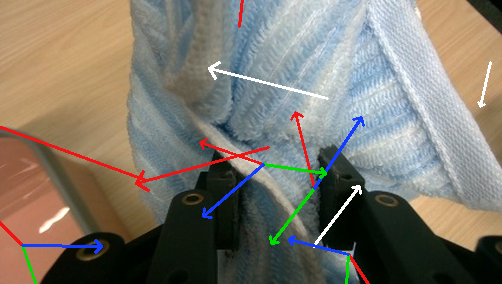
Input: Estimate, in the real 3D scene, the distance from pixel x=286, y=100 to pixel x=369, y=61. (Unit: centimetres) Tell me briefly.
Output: Pixel x=286, y=100 and pixel x=369, y=61 sit about 3.5 cm from each other.
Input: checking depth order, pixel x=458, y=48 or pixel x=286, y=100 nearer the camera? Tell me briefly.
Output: From the camera's viewpoint, the closer of pixel x=458, y=48 and pixel x=286, y=100 is pixel x=286, y=100.
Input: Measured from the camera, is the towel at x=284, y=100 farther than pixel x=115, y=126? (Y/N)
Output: N
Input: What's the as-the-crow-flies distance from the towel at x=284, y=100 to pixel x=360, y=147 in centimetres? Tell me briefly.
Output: The Euclidean distance from the towel at x=284, y=100 to pixel x=360, y=147 measures 3.4 cm.
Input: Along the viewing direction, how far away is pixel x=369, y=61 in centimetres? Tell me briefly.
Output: The range from the camera to pixel x=369, y=61 is 9.0 cm.
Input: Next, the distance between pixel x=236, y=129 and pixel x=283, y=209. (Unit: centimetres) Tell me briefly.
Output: The Euclidean distance from pixel x=236, y=129 to pixel x=283, y=209 measures 3.1 cm.
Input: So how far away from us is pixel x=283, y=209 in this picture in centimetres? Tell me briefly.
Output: Looking through the camera, pixel x=283, y=209 is about 7.9 cm away.
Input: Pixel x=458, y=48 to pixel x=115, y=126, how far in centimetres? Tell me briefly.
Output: From pixel x=458, y=48 to pixel x=115, y=126 it is 44.2 cm.
